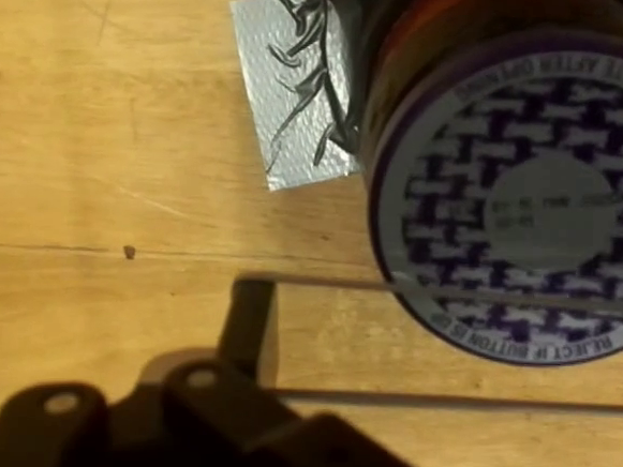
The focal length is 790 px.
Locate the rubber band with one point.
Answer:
(507,404)

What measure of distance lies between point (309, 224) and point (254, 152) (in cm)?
3.5

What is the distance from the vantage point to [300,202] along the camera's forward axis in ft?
0.970

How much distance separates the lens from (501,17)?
144 mm

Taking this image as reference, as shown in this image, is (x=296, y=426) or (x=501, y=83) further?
(x=501, y=83)

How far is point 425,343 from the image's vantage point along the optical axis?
31.9 centimetres

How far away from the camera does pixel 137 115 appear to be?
28.7 cm

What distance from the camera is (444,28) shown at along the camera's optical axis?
0.153 m

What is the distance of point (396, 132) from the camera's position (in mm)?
137

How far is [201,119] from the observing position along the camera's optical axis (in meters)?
0.285

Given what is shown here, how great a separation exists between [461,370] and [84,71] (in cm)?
18.7

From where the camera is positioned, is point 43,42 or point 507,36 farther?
point 43,42

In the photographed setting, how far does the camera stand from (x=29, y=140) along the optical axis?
29.6 cm

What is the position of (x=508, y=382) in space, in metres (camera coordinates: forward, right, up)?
(0.323, 0.081, -0.061)

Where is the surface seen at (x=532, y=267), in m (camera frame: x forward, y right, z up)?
(0.145, 0.041, -0.006)

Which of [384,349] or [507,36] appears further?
[384,349]

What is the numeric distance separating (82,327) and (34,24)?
0.413 feet

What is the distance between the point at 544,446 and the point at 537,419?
15 millimetres
